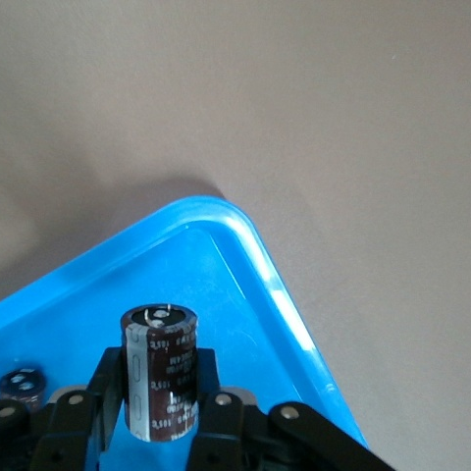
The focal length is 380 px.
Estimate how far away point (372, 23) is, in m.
0.222
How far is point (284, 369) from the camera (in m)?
0.272
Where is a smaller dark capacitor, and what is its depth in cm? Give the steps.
Position in the image: (22, 385)
Endpoints: (1, 378), (43, 392)
Size in pixels = sqrt((43 - 1)^2 + (392 - 378)^2) = 44 px
Physical size ≈ 3.0 cm
Distance = focal length * physical size / size in pixels = 380 * 3.0 / 44 = 25.9 cm
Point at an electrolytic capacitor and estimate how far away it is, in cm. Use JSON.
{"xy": [158, 378], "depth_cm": 13.4}
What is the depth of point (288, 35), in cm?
21.9
